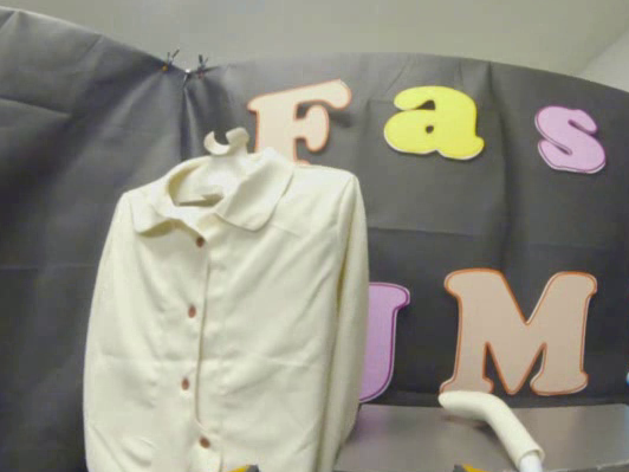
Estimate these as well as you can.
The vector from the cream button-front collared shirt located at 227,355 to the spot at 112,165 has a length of 24.9in.
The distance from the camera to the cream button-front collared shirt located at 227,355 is 17.2in.
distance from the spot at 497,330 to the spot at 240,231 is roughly 21.7in
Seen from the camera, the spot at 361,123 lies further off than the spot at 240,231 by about 15.8in.
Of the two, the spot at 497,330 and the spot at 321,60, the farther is the spot at 321,60.
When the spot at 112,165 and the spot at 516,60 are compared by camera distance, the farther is the spot at 516,60.
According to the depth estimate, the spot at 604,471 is 9.8in from the camera.
